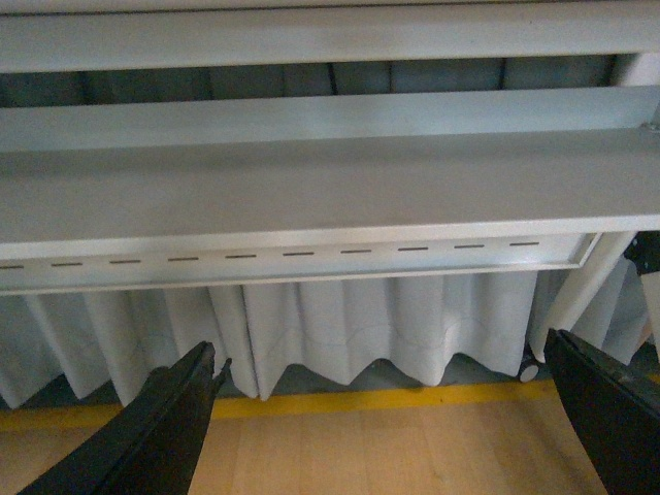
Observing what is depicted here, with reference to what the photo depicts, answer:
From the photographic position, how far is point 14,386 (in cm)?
78.1

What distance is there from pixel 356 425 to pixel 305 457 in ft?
0.376

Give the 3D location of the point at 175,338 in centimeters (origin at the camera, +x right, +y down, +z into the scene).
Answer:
(-29.1, 16.2, 77.0)

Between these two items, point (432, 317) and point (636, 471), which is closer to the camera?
point (636, 471)

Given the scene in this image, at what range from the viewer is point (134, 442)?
6.7 cm

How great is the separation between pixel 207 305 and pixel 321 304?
207 millimetres

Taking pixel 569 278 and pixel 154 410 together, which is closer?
pixel 154 410

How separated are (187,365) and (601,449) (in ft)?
0.281

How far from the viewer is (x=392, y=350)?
80.3cm

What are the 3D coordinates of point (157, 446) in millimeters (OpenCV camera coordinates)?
(-31, 34, 72)

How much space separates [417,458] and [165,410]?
0.774 m

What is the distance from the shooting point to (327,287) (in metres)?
0.742

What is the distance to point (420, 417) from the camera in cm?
80.6

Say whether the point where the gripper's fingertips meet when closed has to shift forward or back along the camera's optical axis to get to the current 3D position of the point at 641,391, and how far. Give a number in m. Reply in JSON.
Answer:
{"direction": "back", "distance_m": 0.027}

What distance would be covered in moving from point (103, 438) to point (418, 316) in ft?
2.511

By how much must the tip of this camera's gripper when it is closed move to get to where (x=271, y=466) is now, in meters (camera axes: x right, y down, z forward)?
(-0.114, 0.364, 0.635)

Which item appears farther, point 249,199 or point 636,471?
point 249,199

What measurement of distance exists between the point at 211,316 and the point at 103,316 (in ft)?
0.626

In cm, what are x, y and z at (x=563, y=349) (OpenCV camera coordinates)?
(5.2, 2.2, 9.2)

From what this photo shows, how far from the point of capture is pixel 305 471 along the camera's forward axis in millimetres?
727

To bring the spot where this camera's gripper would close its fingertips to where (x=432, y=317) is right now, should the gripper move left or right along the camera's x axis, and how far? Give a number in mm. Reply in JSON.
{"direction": "right", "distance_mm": 189}

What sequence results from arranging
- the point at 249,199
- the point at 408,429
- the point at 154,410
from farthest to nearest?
the point at 408,429, the point at 249,199, the point at 154,410

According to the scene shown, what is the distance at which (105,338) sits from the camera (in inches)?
29.76

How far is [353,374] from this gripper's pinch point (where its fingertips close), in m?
0.744

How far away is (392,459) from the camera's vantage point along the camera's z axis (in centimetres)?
74.1

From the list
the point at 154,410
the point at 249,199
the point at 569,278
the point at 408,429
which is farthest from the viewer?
the point at 408,429

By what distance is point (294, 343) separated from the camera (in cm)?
80.2
